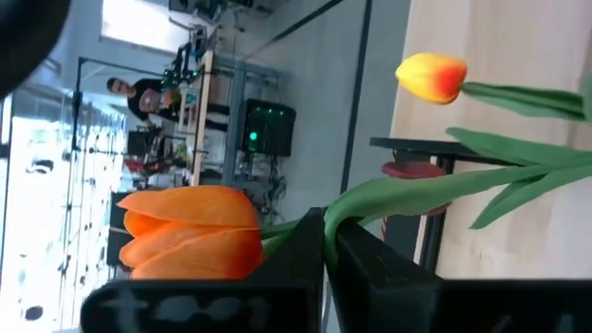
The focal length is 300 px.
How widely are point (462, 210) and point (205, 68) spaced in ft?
8.577

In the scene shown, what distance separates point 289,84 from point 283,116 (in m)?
0.422

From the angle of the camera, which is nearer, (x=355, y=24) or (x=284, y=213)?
(x=355, y=24)

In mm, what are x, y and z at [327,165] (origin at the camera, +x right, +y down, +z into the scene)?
(235, -33, 2355)

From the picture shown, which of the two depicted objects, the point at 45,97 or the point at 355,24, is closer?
the point at 355,24

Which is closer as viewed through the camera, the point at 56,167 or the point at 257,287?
the point at 257,287

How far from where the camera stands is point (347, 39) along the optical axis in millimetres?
2237

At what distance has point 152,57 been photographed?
11.613 feet

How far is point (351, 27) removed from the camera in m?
2.200

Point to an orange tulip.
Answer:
[190, 232]

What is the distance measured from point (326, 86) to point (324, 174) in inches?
28.20

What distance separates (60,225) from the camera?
3281 millimetres

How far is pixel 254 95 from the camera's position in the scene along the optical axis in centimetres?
315.6

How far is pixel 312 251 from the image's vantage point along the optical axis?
7.1 centimetres

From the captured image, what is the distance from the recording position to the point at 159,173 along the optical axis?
3054 mm

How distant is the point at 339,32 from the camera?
2.341 meters

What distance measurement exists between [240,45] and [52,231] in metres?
3.328

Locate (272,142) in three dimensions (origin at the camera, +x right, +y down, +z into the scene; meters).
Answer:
(-0.243, -0.252, 2.864)
